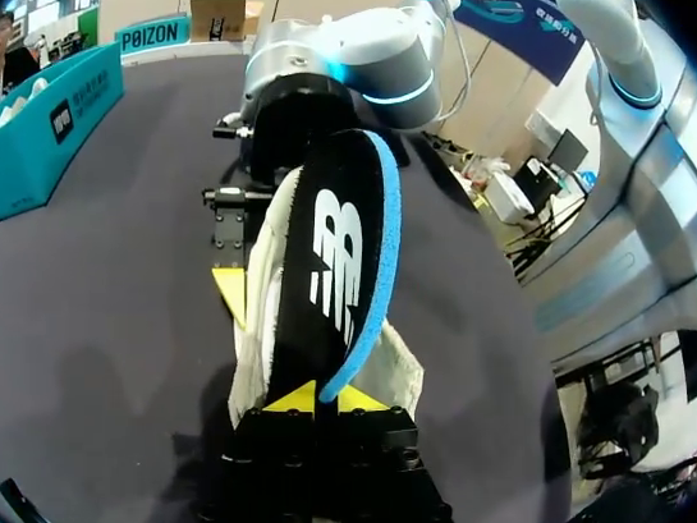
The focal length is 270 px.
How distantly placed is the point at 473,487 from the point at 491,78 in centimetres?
264.0

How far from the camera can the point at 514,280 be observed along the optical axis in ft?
1.118

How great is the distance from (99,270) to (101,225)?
0.193ft

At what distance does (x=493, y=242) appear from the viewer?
37.2cm

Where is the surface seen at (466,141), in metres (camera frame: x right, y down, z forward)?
(1.194, -1.214, 2.349)

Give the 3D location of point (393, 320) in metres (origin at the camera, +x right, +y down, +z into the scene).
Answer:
(0.041, 0.053, 0.240)

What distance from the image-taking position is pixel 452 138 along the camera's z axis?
233.2cm

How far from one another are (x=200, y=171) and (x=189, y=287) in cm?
15.4

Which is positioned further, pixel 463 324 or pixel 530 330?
pixel 530 330

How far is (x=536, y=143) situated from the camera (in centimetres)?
213.2

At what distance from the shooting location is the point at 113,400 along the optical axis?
12.2 centimetres

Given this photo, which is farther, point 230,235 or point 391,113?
point 391,113

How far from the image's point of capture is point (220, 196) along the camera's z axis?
170 millimetres

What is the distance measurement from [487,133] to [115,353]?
2.972 metres

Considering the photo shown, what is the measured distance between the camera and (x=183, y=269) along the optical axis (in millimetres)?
203

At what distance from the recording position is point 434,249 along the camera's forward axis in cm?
31.2

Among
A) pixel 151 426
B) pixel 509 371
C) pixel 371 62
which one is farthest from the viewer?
pixel 509 371
